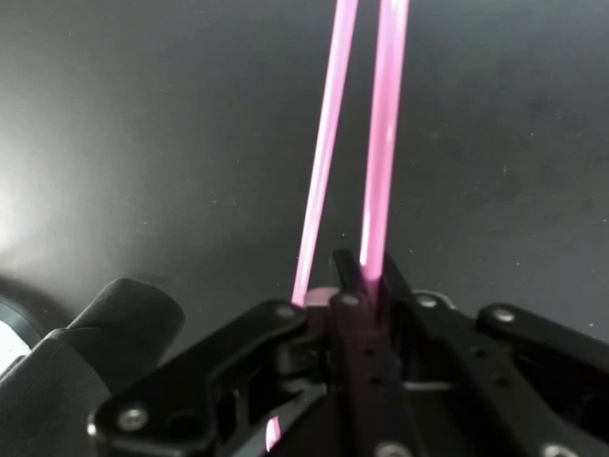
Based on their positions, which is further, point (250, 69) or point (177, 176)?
point (177, 176)

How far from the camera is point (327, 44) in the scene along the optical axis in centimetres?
31.8

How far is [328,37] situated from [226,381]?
275 mm

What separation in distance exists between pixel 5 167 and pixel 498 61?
0.398m

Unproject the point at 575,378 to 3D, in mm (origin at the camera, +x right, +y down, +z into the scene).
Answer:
(60, 33, 107)

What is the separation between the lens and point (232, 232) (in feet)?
1.295

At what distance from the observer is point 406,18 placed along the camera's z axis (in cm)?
30.5

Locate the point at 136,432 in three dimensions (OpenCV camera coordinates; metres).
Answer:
(-0.029, 0.035, 0.079)

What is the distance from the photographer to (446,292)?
397 mm

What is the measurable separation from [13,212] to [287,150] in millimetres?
264

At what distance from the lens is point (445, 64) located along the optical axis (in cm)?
31.6

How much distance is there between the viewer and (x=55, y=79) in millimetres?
350

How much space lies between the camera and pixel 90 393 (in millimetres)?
224

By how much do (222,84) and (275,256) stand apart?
148mm

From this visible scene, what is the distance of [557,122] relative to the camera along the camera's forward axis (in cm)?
32.5

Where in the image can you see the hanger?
[381, 146]

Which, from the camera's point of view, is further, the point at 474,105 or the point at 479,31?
the point at 474,105

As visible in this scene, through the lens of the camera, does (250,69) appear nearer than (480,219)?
Yes
